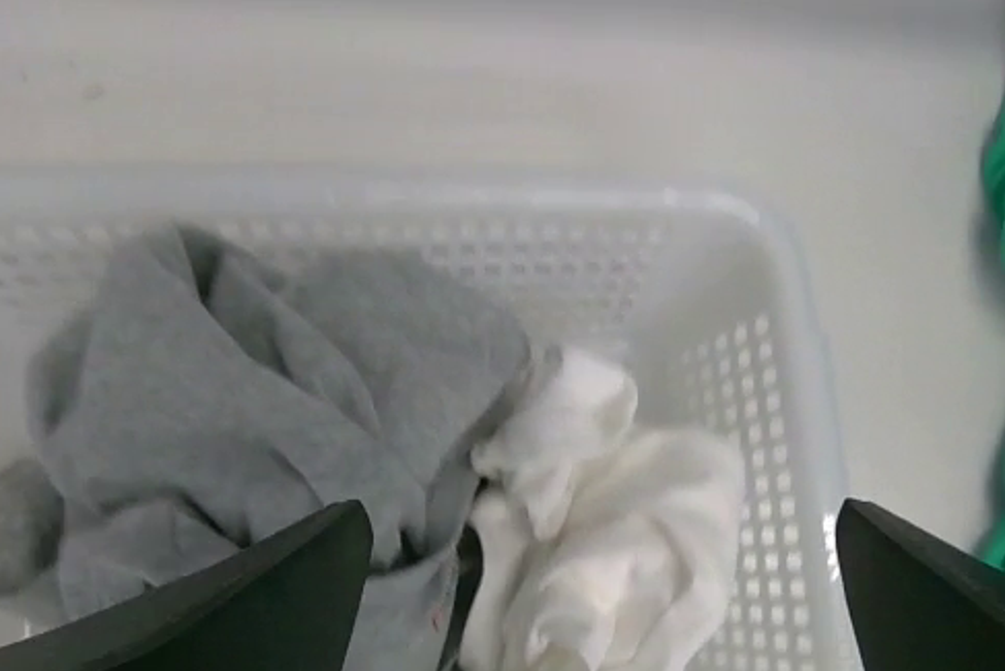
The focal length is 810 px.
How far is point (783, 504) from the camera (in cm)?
31.3
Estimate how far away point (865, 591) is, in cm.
13.6
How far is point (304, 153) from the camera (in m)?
0.381
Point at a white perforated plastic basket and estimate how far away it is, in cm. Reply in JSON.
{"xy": [684, 281], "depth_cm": 34.8}
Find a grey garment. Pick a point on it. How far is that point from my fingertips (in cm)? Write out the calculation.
Where the fingertips would meet: pixel (601, 517), depth: about 14.9 cm
Grey garment: pixel (221, 399), depth: about 23.6 cm
Ahead = object depth - fingertip depth = 23.6 - 14.9 = 8.7 cm
Right of the fingertips: about -11.2 cm
Down from the fingertips: about -2.4 cm
Distance = sqrt(ahead^2 + right^2 + down^2) = sqrt(8.7^2 + (-11.2)^2 + (-2.4)^2) = 14.4 cm
